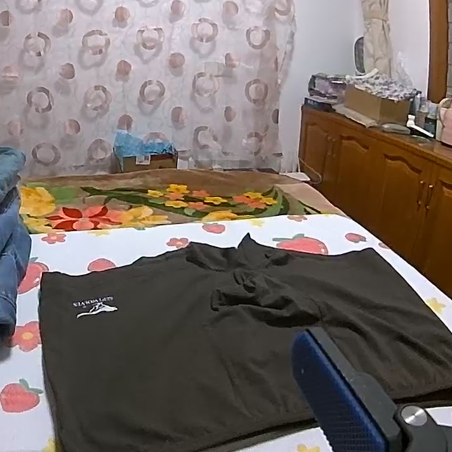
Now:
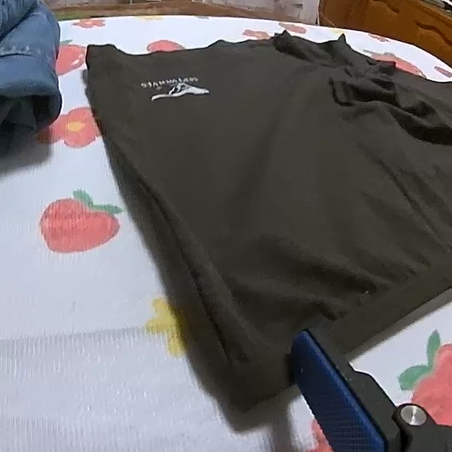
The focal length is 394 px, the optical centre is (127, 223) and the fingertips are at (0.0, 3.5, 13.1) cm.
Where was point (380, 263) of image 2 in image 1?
[185, 427]
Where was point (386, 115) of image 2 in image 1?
[243, 315]
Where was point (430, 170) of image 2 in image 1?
[265, 356]
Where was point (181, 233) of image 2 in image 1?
[61, 409]
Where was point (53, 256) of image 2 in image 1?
[4, 413]
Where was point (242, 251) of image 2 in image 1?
[99, 418]
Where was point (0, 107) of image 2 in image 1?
out of view
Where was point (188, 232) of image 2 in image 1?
[66, 408]
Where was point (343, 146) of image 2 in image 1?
[199, 346]
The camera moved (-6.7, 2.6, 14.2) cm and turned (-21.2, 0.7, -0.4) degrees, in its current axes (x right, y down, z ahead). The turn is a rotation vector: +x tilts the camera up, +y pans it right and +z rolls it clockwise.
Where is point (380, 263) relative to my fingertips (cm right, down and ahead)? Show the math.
Match in image 1: (185, 427)
Lens distortion: too large to triangulate
Depth by eye ≈ 13.5 cm
Right of the camera ≈ 10.3 cm
Down from the camera ≈ 1.6 cm
Offset = (right, down, depth) - fingertips = (10.3, 1.6, 13.5) - (0.0, 3.5, 13.1) = (10.3, -1.9, 0.4) cm
Between the fingers? no
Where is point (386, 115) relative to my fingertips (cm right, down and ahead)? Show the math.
Match in image 1: (243, 315)
Lens distortion: too large to triangulate
Depth by eye ≈ 20.8 cm
Right of the camera ≈ 16.8 cm
Down from the camera ≈ -7.1 cm
Offset = (right, down, depth) - fingertips = (16.8, -7.1, 20.8) - (0.0, 3.5, 13.1) = (16.8, -10.6, 7.7) cm
Between the fingers? no
